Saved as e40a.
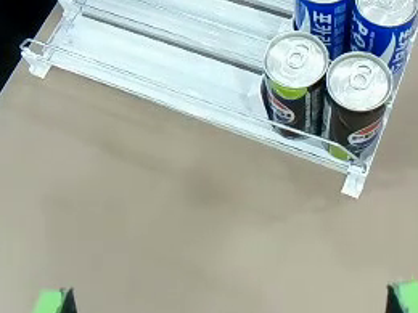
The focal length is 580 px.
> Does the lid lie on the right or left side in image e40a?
right
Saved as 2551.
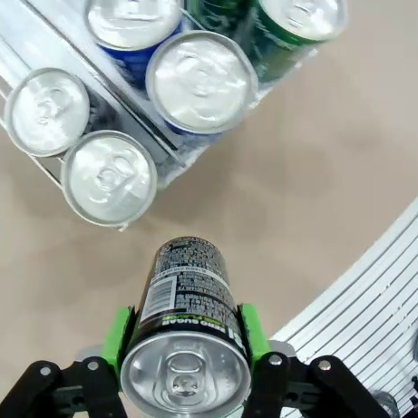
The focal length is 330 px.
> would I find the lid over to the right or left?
left
